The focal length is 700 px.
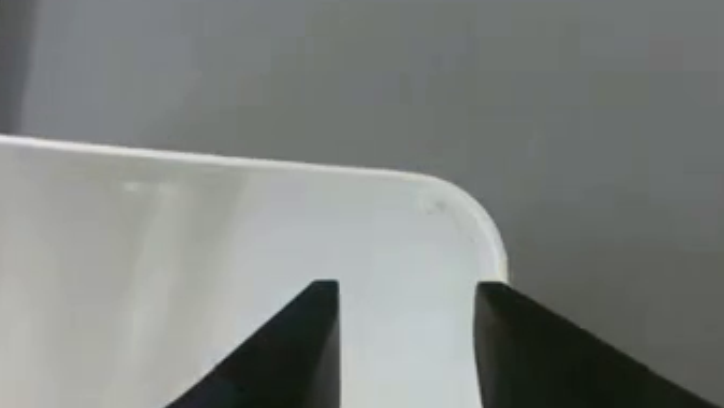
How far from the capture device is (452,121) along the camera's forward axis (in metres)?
0.277

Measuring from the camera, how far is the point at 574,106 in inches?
10.50

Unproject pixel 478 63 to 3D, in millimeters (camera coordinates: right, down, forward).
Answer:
(46, -55, 275)

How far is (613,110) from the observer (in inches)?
10.38

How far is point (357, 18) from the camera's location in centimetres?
28.5

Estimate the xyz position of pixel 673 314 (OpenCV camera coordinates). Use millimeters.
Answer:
(115, 41, 260)

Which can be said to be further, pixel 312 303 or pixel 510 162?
pixel 510 162

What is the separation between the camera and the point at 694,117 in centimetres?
25.7

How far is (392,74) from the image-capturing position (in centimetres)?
28.3

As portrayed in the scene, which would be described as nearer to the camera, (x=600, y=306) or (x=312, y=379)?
(x=312, y=379)

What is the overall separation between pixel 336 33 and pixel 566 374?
0.766ft

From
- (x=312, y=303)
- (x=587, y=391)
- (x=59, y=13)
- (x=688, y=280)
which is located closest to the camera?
(x=587, y=391)

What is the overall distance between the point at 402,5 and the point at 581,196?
103 mm

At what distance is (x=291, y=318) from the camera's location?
9.1cm

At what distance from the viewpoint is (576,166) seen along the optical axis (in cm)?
26.7

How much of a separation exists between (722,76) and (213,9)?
8.06 inches

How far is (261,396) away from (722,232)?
0.770ft

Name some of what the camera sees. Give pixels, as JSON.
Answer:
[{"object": "white basket", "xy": [127, 312]}]
